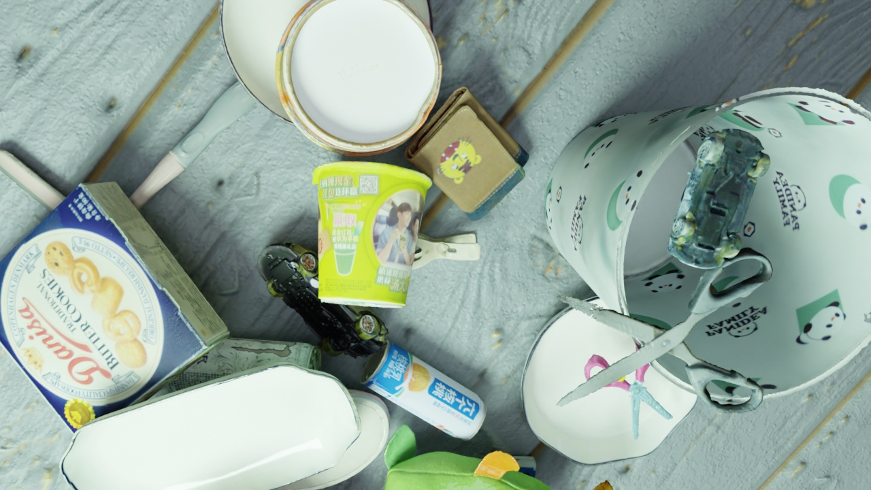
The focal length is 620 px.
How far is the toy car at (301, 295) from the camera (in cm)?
63.7
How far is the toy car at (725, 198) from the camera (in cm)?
40.3
